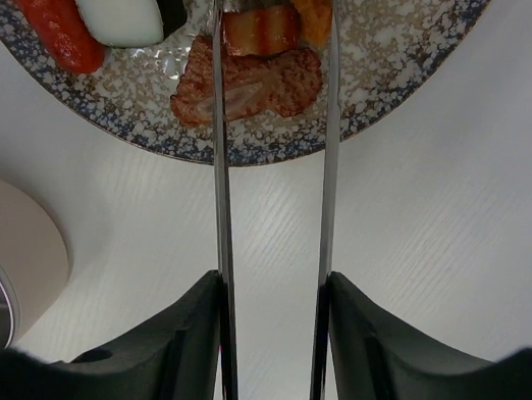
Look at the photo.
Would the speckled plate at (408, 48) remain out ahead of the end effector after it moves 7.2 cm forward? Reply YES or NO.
YES

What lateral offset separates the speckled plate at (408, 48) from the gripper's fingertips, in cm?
6.6 cm to the right

